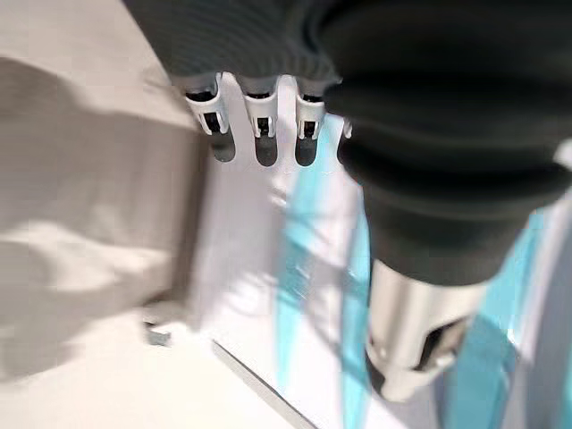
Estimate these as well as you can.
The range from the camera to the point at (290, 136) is 420 millimetres.
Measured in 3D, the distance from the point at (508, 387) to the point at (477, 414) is 43 millimetres.
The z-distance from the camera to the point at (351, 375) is 354 millimetres.
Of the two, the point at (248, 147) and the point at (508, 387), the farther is the point at (248, 147).
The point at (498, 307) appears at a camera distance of 264 millimetres.
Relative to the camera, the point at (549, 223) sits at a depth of 241 millimetres.
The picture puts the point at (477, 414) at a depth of 272 millimetres.
